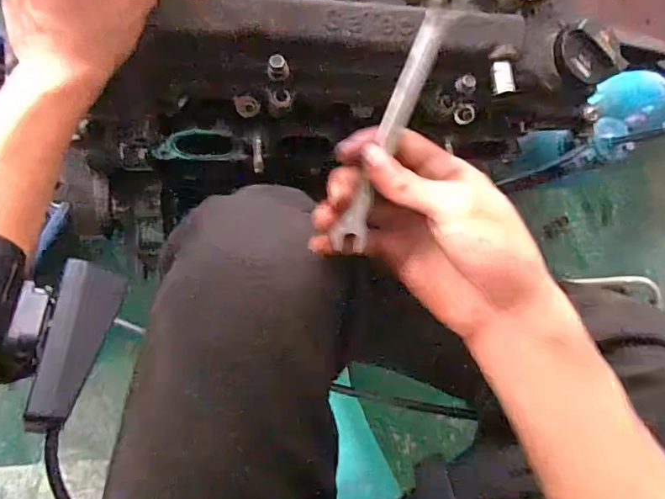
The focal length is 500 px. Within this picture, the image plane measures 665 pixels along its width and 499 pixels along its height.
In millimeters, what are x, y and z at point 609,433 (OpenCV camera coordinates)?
(137, 88, 265)

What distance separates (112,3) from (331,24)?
0.490 feet

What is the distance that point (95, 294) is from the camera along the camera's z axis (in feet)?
0.748

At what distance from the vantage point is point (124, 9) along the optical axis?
284 millimetres

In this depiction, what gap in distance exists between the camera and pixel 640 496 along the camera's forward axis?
26.6 centimetres

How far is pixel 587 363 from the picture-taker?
10.44 inches

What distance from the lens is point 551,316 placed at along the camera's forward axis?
26.0 cm

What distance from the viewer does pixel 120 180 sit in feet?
1.519

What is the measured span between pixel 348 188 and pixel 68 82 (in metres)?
0.164

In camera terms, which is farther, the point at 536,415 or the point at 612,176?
the point at 612,176

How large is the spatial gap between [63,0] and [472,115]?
1.069 feet

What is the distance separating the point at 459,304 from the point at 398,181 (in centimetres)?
7.3

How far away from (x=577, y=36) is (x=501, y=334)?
10.29 inches

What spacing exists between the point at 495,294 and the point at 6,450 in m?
0.891

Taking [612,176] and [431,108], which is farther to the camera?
[612,176]

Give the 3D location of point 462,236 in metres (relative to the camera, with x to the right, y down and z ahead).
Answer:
(0.064, -0.008, 0.250)

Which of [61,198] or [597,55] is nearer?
[597,55]

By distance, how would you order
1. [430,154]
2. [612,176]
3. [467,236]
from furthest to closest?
[612,176] → [430,154] → [467,236]

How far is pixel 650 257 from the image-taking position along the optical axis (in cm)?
109.7

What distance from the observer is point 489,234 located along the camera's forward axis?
0.247 metres

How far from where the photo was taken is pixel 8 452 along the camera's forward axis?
2.734 feet

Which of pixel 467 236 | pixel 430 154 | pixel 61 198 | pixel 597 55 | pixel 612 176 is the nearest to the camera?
pixel 467 236

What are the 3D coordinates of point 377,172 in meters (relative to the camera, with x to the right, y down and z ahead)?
(0.023, -0.043, 0.263)
